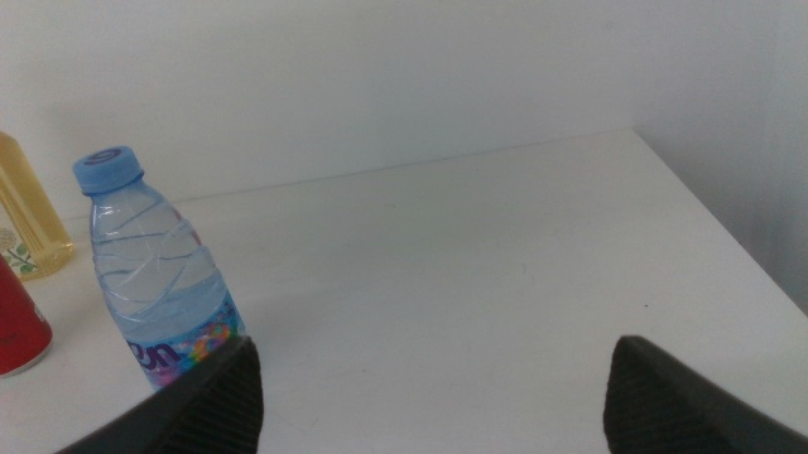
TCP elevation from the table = 6.7 inches
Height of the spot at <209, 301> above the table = 2.7 inches
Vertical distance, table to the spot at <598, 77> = 2.6 inches
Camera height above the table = 10.2 inches
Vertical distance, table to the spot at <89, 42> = 7.3 inches
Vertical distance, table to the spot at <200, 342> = 1.9 inches
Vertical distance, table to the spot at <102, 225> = 5.2 inches
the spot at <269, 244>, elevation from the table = 0.0 inches
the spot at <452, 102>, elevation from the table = 2.5 inches
